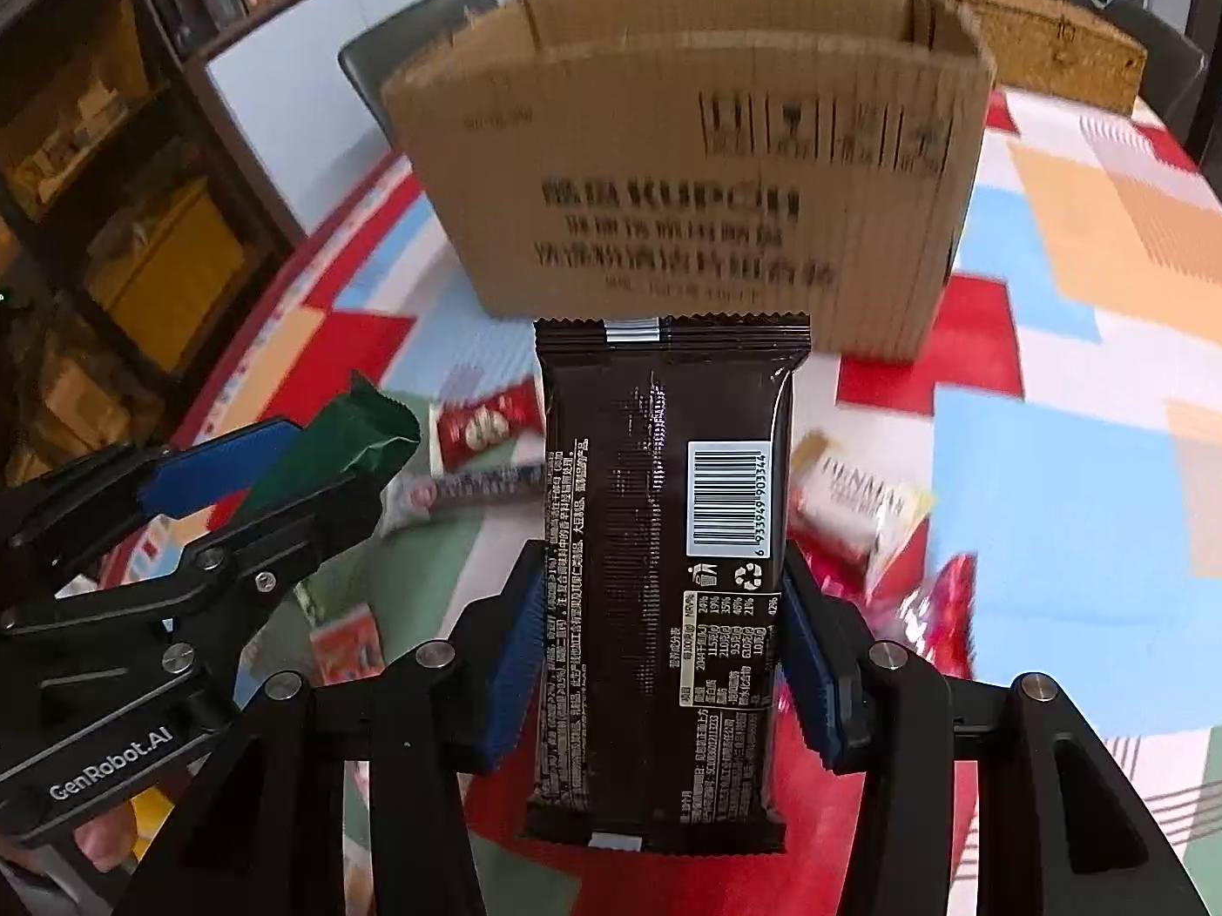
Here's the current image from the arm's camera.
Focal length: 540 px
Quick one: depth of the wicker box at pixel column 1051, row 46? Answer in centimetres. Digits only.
33.5
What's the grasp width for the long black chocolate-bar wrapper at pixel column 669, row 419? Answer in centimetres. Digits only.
4.5
